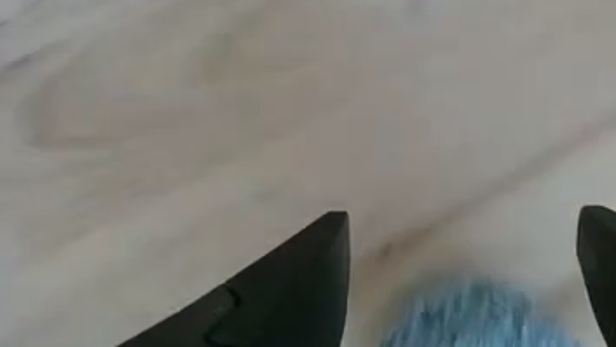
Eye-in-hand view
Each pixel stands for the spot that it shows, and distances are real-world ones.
How long would a straight line from the spot at (114, 124) to the spot at (334, 344) be? No need to be exact.
Answer:
approx 9 cm
Range to the spot at (63, 297)? No need to be exact.
Answer:
It's about 17 cm away.
Which is further into the scene, the spot at (299, 124) or the spot at (334, 344)?
Answer:
Looks like the spot at (299, 124).
Looking at this photo, what's the depth of the spot at (459, 51)? No need to be exact.
Answer:
Looks like 16 cm.
What's the distance to the spot at (91, 250) from the camera position? No need to be exact.
Answer:
Approximately 17 cm.
Tell me how far it is between the spot at (299, 124) and the spot at (63, 297). No need to be exact.
Answer:
roughly 8 cm
How far is it from the spot at (459, 51) over to the spot at (110, 326)? No need to be exact.
Answer:
It's about 13 cm.
